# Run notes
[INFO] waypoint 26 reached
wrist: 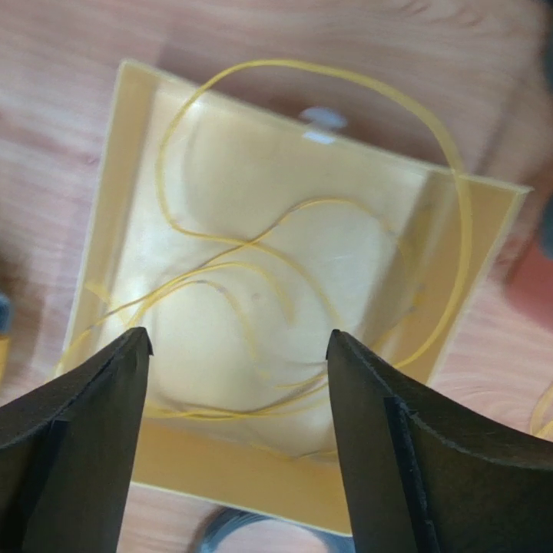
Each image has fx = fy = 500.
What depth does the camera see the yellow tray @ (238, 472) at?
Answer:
approx. 29.0 cm
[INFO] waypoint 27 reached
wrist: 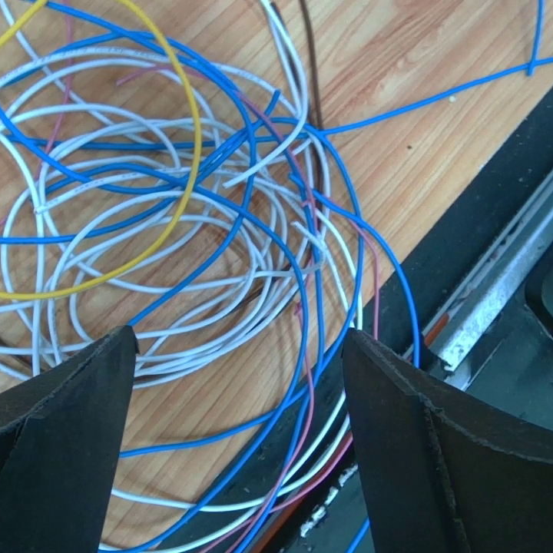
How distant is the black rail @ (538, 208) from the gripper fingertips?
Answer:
approx. 16.8 cm
